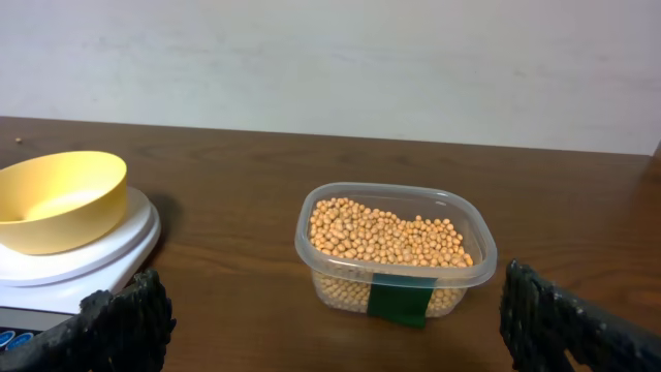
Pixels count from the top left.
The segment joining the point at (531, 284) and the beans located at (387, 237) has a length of 22.1 centimetres.
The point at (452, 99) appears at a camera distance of 57.6 centimetres.
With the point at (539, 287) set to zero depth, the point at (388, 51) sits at 46.5 centimetres.
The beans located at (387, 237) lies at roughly 29.9 centimetres from the camera.
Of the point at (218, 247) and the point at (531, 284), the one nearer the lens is the point at (531, 284).
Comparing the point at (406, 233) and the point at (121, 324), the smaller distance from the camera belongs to the point at (121, 324).
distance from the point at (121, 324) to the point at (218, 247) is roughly 28.8 centimetres
